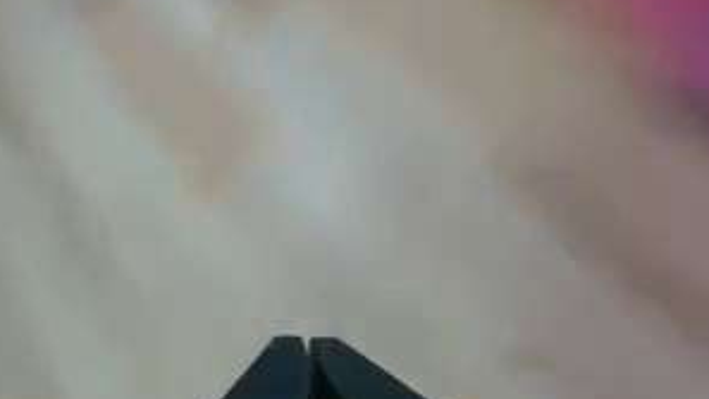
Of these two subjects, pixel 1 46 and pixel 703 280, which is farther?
pixel 1 46

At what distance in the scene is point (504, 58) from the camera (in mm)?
275

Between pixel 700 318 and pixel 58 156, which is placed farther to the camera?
pixel 58 156

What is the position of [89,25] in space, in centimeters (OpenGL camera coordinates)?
(-14.0, 9.2, -40.2)

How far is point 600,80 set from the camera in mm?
257

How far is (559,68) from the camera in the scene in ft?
0.869

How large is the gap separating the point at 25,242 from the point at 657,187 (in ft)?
0.900

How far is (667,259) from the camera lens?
0.744 feet

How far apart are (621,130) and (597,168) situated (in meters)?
0.014

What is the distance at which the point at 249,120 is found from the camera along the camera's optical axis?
1.049 feet

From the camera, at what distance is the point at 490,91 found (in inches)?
10.74

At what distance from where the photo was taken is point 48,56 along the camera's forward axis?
1.343 ft

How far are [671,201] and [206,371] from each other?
0.536 feet

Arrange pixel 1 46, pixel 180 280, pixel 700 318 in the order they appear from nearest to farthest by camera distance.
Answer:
pixel 700 318
pixel 180 280
pixel 1 46

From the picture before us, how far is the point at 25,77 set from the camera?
1.353 feet

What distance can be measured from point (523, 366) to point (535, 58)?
0.338 feet

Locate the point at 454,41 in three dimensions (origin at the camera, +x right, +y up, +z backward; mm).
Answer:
(34, 55, -287)

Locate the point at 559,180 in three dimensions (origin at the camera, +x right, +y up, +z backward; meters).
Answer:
(0.062, 0.005, -0.249)

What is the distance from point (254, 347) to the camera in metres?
0.276

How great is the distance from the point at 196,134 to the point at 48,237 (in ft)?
0.299

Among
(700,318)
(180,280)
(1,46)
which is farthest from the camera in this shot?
(1,46)

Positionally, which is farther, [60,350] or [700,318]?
[60,350]
